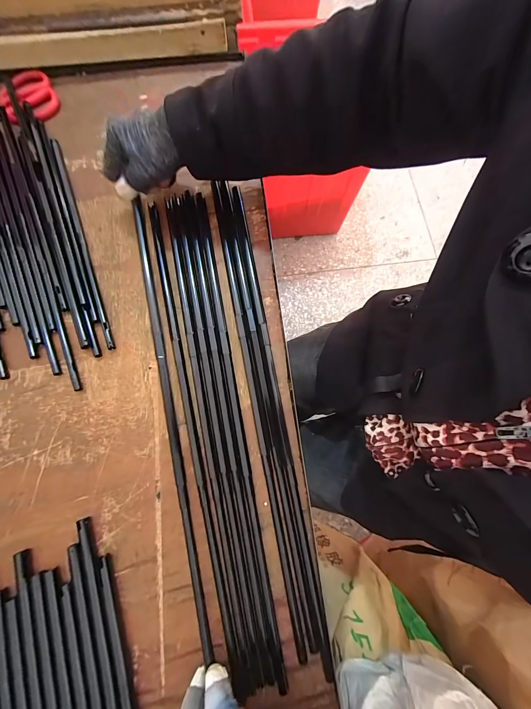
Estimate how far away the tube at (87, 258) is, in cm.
36.8
